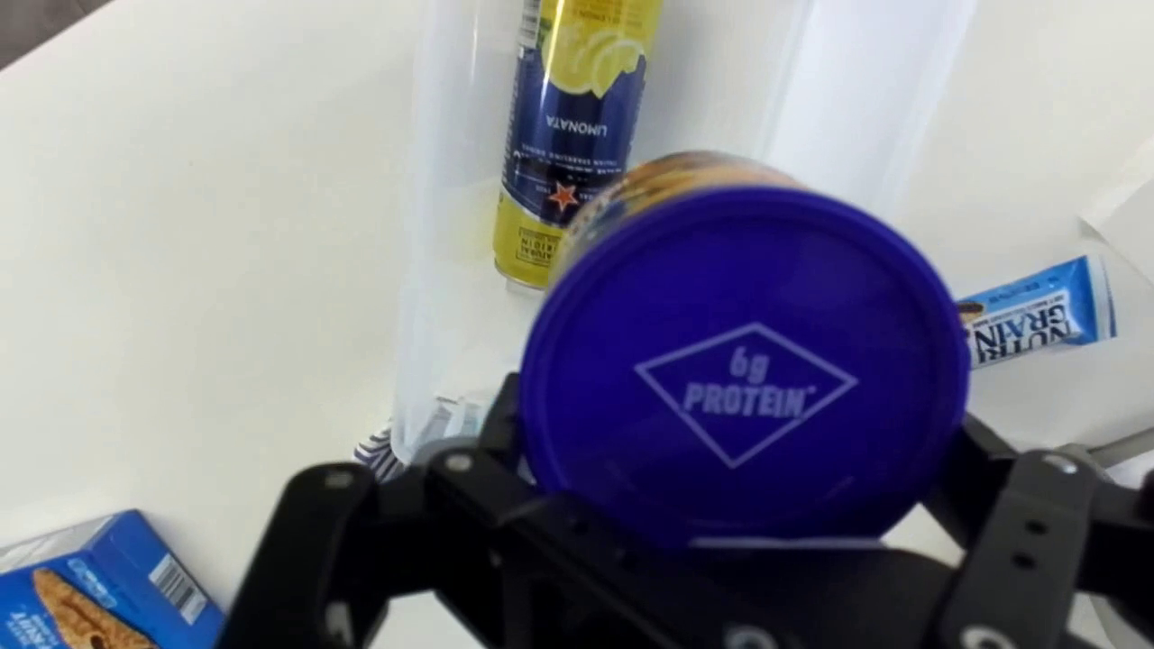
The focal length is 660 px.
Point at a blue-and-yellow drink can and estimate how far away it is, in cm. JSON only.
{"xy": [587, 37], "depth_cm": 26.1}
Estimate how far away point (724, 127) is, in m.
0.327
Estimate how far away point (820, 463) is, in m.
0.132
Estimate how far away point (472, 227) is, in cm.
36.3
